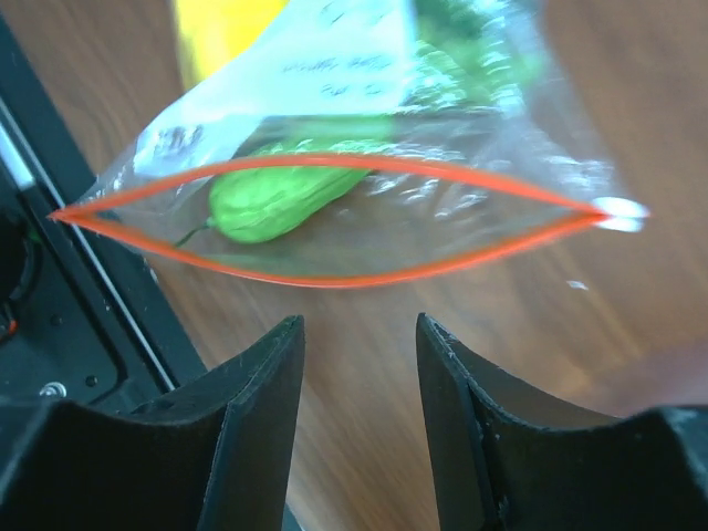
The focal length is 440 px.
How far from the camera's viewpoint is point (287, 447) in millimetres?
116

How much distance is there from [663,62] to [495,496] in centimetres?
36.0

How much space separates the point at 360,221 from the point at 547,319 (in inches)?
5.32

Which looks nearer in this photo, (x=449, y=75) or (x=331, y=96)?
(x=331, y=96)

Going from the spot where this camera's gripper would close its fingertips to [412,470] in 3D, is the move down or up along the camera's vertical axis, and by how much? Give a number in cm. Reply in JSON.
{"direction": "down", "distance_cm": 10.1}

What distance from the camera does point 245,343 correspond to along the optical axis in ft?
0.854

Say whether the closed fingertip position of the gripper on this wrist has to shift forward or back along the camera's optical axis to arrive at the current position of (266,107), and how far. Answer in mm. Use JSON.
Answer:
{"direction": "forward", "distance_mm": 45}

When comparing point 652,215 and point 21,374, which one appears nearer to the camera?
point 21,374

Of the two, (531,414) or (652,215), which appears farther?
(652,215)

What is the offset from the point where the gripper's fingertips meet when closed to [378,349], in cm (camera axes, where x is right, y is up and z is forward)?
(1.1, -2.9, 11.7)

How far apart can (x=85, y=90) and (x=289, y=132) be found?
16.1 centimetres

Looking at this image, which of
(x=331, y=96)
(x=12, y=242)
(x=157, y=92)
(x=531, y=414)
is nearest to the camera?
(x=531, y=414)

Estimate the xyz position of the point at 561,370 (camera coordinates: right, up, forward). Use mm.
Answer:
(127, -62, 276)

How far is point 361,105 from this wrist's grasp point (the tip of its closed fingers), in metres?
0.105

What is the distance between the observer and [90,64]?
0.270 m

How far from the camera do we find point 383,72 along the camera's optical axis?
0.628ft

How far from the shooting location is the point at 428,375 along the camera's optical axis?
0.391ft

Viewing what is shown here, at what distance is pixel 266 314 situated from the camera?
0.864ft

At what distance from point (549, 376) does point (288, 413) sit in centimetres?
21.1

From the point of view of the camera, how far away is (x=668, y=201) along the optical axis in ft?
0.968

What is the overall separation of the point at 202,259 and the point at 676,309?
0.308 metres

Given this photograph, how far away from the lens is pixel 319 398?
0.260m

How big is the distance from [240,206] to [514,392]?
0.182m

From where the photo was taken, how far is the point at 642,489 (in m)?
0.035

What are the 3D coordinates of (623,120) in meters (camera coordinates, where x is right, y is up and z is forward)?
(0.181, 0.106, 0.299)

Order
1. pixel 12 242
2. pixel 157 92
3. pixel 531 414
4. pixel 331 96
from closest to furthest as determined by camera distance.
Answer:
pixel 531 414, pixel 331 96, pixel 12 242, pixel 157 92

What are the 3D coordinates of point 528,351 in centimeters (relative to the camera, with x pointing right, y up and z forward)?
(10.5, -5.0, 27.5)
